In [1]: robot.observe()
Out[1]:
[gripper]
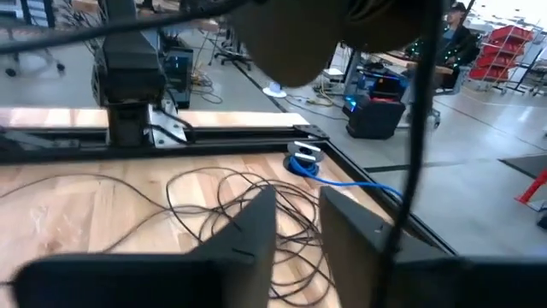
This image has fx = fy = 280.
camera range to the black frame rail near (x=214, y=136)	51 cm
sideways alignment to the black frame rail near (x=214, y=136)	12 cm to the left
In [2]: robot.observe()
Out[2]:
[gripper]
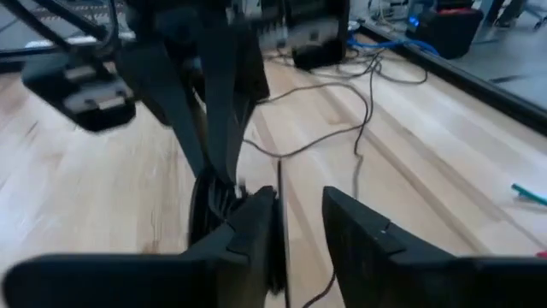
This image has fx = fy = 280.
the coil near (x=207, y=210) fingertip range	4 cm
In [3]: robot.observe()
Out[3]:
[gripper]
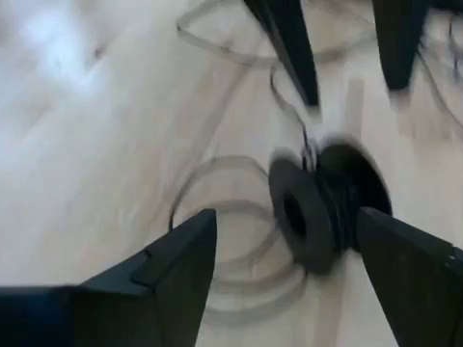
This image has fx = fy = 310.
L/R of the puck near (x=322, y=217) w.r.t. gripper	right
